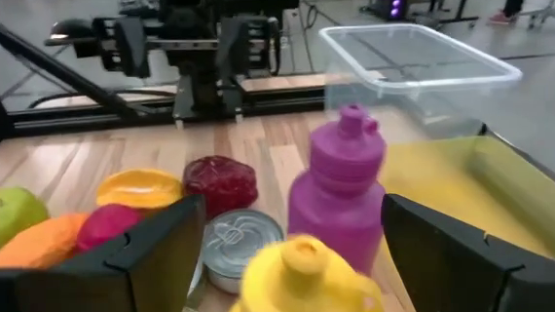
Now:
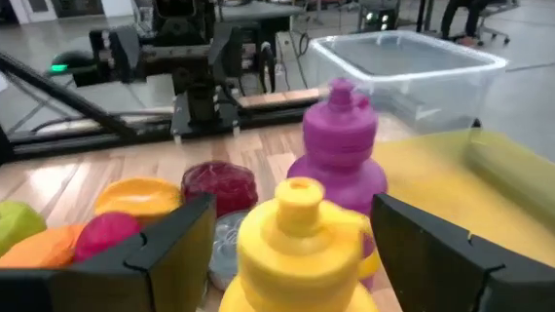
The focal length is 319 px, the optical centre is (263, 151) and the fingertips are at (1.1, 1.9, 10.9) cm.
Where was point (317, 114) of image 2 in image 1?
[326, 139]
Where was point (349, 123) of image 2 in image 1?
[356, 152]
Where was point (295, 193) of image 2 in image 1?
[301, 256]
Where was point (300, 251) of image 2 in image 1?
out of view
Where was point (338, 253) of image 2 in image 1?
out of view
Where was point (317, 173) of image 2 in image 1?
[320, 193]
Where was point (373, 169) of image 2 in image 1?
[376, 192]
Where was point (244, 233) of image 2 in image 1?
[246, 285]
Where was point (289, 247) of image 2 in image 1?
[292, 306]
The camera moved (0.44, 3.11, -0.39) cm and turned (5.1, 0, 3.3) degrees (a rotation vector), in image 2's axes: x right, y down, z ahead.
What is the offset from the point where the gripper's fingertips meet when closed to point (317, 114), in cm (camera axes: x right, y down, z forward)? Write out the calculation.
Same point in image 1: (326, 139)
Lens distortion: small
Corrected for the turn = (326, 139) rotated by (-5.1, 0, -3.3) degrees = (326, 164)
Parallax in y = 164 - 114 = 50 px
Pixels from centre = 164 - 151 = 13 px
Depth = (focal length * move down - pixels from centre * move ahead) / parallax = (319 * 3.11 - 13 * (-0.39)) / 50 = (992.09 - (-5.07)) / 50 = 997.16 / 50 = 19.9 cm
Right of the camera = (x - centre x) * depth / focal length = (317 - 263) * 19.9 / 319 = 3.4 cm
Down from the camera = (y - centre y) * depth / focal length = (114 - 151) * 19.9 / 319 = -2.3 cm
From the fingertips = (right, down, depth) - fingertips = (3.4, -2.3, 19.9) - (1.1, 1.9, 10.9) = (2.3, -4.2, 9.0) cm
Between the fingers? no
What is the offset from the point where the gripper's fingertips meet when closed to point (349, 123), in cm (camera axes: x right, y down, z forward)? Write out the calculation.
Same point in image 1: (356, 152)
Lens distortion: small
Corrected for the turn = (356, 152) rotated by (-5.1, 0, -3.3) degrees = (357, 175)
Parallax in y = 175 - 123 = 52 px
Pixels from centre = 175 - 151 = 24 px
Depth = (focal length * move down - pixels from centre * move ahead) / parallax = (319 * 3.11 - 24 * (-0.39)) / 52 = (992.09 - (-9.36)) / 52 = 1001.45 / 52 = 19.3 cm
Right of the camera = (x - centre x) * depth / focal length = (349 - 263) * 19.3 / 319 = 5.2 cm
Down from the camera = (y - centre y) * depth / focal length = (123 - 151) * 19.3 / 319 = -1.7 cm
From the fingertips = (right, down, depth) - fingertips = (5.2, -1.7, 19.3) - (1.1, 1.9, 10.9) = (4.1, -3.6, 8.4) cm
Between the fingers? no
